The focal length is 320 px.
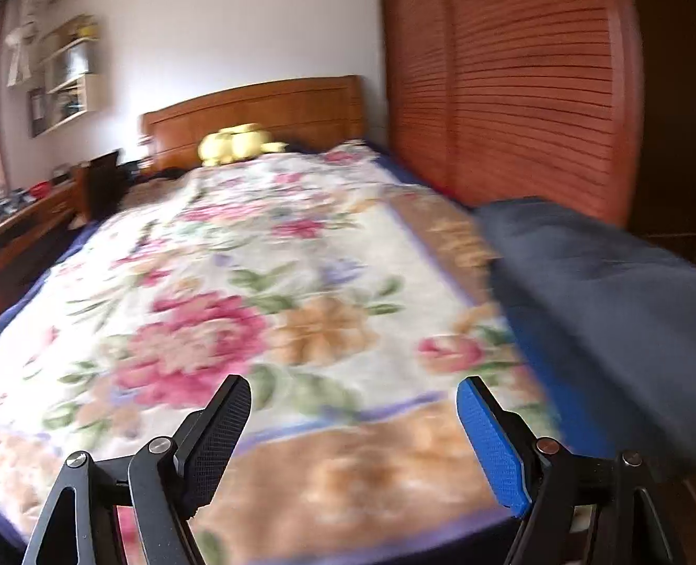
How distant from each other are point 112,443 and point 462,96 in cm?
102.8

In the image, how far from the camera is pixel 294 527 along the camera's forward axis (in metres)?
0.195

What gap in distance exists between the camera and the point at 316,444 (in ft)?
0.857

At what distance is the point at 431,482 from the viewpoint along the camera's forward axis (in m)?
0.219

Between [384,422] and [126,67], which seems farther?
[126,67]

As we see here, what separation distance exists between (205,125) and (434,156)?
139.8 cm

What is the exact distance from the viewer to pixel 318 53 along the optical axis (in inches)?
66.99

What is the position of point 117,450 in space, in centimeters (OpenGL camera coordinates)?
(-22.5, -15.7, -24.3)

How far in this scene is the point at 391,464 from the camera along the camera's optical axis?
238 mm

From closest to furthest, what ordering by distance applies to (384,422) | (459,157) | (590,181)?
(384,422), (590,181), (459,157)

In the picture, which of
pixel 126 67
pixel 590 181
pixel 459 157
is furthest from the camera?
pixel 126 67

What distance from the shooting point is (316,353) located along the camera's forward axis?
1.193ft

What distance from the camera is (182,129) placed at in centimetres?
171.0

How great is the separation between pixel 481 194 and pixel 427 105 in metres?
0.455

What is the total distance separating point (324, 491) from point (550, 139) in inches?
25.74

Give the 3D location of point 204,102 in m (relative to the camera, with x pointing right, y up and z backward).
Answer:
(-0.853, 1.071, -1.687)

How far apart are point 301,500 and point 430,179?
1.089 metres

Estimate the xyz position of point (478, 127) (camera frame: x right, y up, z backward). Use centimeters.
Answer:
(32.8, 40.0, -76.5)

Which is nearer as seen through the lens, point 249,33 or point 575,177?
point 575,177

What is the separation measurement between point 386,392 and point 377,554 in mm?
156

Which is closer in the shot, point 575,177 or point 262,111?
point 575,177

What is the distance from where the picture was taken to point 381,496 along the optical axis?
0.214 metres

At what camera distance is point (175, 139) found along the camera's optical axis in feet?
5.647
